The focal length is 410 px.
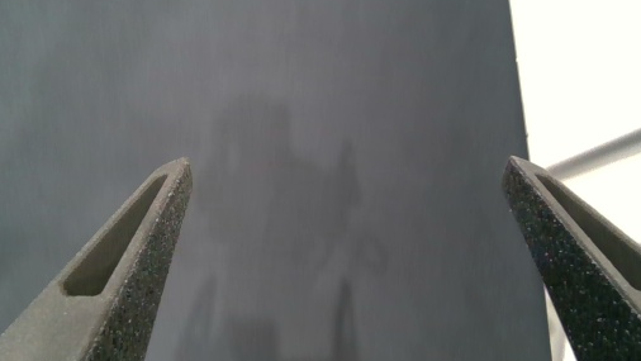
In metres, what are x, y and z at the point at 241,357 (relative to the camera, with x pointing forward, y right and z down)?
(0.292, -0.057, 0.128)

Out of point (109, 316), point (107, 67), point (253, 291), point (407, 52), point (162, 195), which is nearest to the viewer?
point (109, 316)

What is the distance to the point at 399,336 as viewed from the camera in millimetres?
322

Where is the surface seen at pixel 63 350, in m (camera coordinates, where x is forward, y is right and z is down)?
(0.064, -0.041, 0.027)

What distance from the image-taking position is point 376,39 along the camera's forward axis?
0.393 metres

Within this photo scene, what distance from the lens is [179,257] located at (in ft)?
0.985

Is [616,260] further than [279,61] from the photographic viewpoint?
No

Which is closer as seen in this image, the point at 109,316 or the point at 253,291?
the point at 109,316

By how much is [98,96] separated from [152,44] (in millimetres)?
63

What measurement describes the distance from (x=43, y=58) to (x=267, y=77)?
6.95 inches

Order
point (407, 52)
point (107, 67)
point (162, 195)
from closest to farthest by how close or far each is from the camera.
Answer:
1. point (162, 195)
2. point (107, 67)
3. point (407, 52)

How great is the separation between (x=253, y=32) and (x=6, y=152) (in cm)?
21.6

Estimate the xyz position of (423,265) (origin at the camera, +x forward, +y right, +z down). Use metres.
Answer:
(0.342, 0.085, 0.071)

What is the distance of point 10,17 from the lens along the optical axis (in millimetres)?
320

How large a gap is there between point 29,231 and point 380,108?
0.293m

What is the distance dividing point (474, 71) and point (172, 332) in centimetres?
35.6

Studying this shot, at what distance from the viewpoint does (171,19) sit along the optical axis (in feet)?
1.152

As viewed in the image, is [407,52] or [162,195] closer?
[162,195]

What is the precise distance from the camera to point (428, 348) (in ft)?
1.065

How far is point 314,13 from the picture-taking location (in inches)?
15.20

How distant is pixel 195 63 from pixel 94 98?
0.276ft

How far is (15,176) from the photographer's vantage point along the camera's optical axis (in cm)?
28.9

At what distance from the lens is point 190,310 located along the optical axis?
29.2cm
